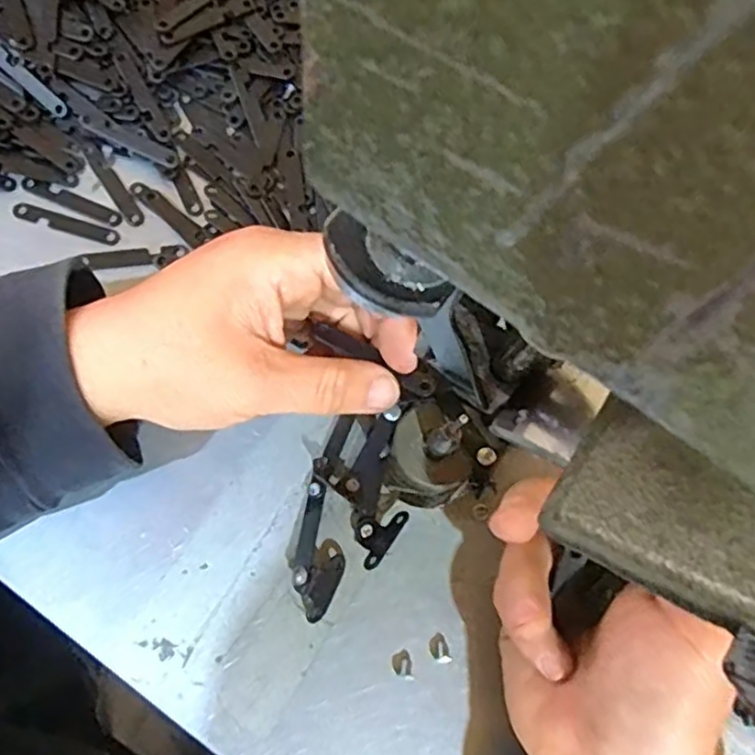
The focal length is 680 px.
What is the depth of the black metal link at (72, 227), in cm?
33.1
